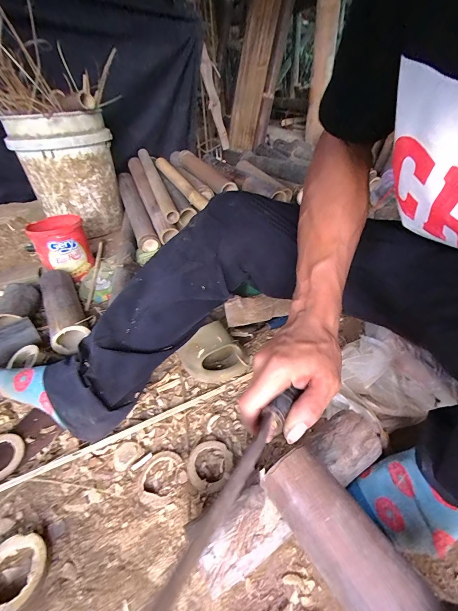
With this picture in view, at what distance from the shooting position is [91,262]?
82.7cm

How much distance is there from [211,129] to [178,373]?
1.281m

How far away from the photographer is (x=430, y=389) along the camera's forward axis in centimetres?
43.9

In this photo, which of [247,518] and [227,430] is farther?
[227,430]

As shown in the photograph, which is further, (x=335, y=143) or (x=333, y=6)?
(x=333, y=6)

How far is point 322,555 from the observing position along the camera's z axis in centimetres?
26.5

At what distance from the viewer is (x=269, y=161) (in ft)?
3.928

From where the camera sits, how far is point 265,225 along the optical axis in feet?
1.462

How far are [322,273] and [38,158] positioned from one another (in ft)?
2.998

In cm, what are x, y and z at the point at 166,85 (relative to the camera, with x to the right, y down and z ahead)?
(-25.1, -88.8, 115.7)

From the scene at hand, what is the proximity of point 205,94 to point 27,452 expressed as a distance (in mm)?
1457

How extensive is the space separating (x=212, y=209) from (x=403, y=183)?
0.990ft

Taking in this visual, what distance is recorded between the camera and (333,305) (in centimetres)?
28.4

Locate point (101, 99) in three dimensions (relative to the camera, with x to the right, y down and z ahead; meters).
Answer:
(-0.406, -0.657, 0.913)

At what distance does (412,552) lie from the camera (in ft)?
1.100

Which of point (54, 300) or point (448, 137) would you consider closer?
point (448, 137)

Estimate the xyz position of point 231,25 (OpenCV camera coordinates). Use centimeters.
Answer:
(2.0, -204.2, 208.9)

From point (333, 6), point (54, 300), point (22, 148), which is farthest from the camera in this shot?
point (333, 6)

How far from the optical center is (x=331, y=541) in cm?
26.4

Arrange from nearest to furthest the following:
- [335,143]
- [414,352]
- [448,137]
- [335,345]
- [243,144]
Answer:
[448,137], [335,345], [335,143], [414,352], [243,144]

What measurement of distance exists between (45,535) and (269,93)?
229.3cm

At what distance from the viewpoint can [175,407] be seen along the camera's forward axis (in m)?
0.489

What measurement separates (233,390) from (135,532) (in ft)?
0.774
